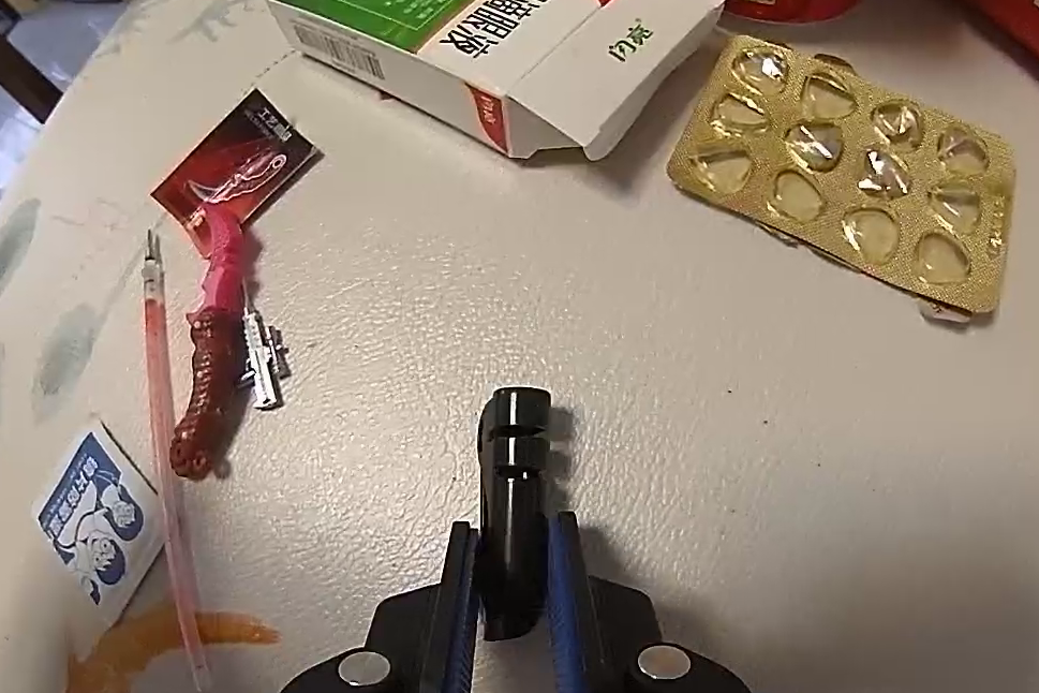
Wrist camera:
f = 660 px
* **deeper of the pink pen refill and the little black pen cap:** the pink pen refill
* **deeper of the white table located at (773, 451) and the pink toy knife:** the pink toy knife
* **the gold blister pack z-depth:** 0.14 m
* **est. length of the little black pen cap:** 0.05 m
